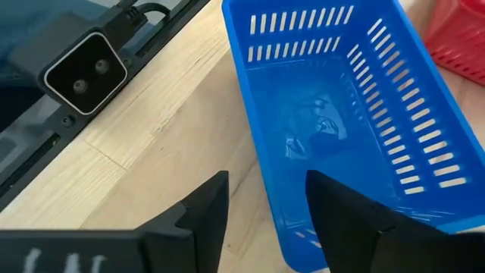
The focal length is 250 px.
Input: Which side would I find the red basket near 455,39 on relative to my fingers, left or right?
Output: right
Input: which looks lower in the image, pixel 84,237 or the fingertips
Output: pixel 84,237
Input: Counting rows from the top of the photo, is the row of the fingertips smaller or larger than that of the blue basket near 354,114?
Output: larger
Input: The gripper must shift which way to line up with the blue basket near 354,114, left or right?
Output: right
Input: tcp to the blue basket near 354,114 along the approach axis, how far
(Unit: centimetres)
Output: approx. 8 cm
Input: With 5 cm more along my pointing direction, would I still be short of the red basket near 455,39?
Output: yes
